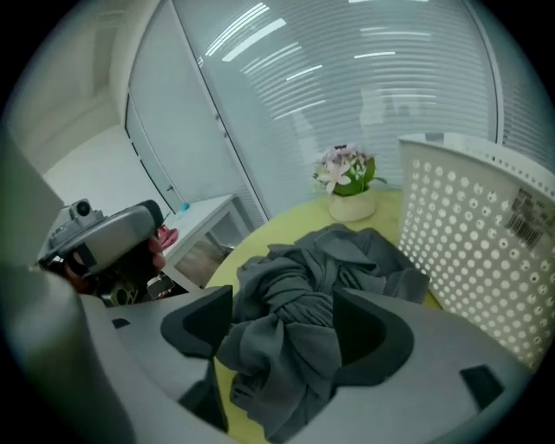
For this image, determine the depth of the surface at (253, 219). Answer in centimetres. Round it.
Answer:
Approximately 90 cm
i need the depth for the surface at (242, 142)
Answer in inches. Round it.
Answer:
Approximately 22 in
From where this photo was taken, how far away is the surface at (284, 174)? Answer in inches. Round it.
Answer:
Approximately 23 in
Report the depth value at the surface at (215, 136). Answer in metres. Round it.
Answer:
Approximately 0.58 m
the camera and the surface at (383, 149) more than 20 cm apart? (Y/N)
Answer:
Y
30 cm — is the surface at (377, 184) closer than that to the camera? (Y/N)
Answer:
N
